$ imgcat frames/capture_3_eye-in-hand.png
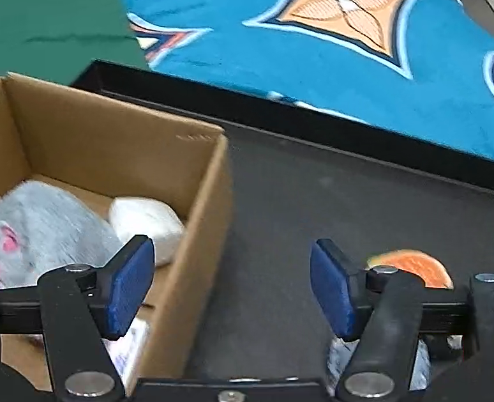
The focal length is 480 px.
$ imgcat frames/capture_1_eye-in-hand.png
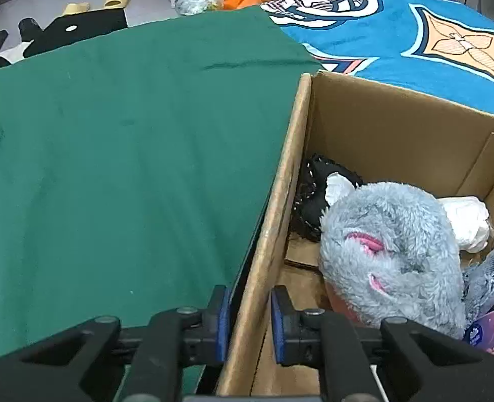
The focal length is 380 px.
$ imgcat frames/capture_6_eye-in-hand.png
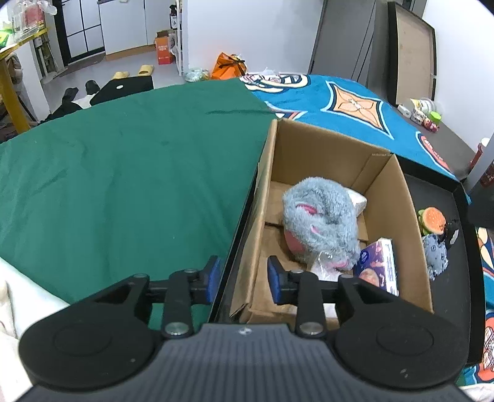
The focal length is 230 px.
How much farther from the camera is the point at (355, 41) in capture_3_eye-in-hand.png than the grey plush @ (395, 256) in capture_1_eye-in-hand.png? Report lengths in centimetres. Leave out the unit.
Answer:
29.0
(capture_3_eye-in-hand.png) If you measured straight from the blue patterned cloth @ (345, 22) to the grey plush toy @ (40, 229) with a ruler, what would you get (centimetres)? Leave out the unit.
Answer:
38.6
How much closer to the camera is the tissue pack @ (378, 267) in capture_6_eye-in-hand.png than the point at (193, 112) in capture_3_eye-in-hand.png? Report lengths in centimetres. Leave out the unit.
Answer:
20.3
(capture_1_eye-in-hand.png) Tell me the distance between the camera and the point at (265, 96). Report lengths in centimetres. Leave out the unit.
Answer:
36.0
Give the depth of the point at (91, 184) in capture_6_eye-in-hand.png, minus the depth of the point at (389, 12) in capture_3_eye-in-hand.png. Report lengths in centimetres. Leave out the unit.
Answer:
-19.4
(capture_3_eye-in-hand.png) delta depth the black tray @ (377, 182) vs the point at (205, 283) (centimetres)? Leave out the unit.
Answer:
9.0
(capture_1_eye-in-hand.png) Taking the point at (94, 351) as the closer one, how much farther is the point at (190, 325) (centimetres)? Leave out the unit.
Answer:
2.5
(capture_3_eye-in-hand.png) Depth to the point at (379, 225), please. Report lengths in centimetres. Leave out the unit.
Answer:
32.4
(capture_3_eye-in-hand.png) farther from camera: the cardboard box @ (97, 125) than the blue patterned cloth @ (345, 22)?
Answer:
no
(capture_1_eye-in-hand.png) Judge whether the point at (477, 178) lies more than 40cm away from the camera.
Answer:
no
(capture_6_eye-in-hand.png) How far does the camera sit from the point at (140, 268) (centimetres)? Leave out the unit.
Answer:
22.7
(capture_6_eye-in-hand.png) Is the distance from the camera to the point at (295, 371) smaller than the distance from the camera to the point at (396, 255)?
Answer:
yes
